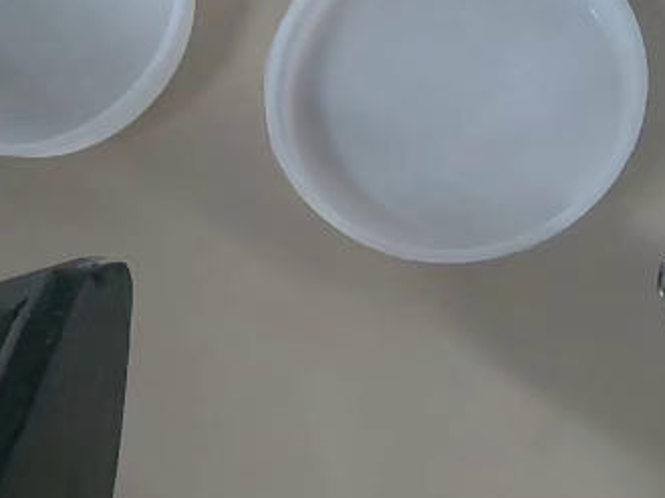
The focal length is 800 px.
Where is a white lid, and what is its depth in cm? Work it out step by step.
Position in the image: (456, 67)
Edges: (267, 84), (645, 84)
Span in pixels = 645 - 267 = 378 px
Real span ≈ 6.7 cm
Depth = focal length * real span / span in pixels = 800 * 6.7 / 378 = 14.2 cm
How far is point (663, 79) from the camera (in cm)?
13.8
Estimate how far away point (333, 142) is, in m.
0.144
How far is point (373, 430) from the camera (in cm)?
13.5
